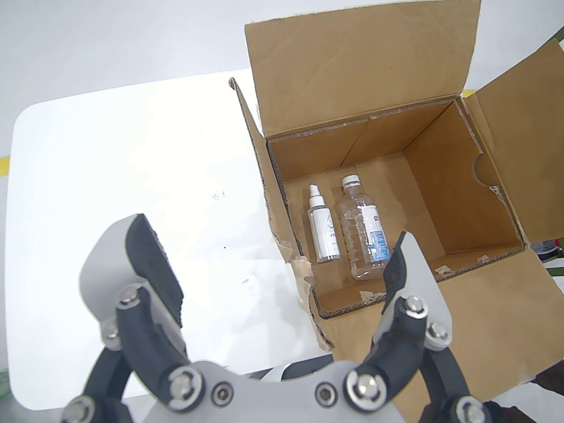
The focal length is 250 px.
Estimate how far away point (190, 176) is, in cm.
46.9
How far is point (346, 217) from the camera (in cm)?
41.9
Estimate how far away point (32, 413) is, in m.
0.84
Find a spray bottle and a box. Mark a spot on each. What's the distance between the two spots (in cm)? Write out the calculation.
Spray bottle: at (322, 231), depth ~ 41.5 cm
Box: at (471, 307), depth ~ 26.6 cm
Gap across the image ~ 16.4 cm
Depth gap = 41.5 - 26.6 = 14.9 cm
Straight-line distance = sqrt(gap across the image**2 + depth gap**2) = sqrt(16.4**2 + 14.9**2) = 22.2 cm
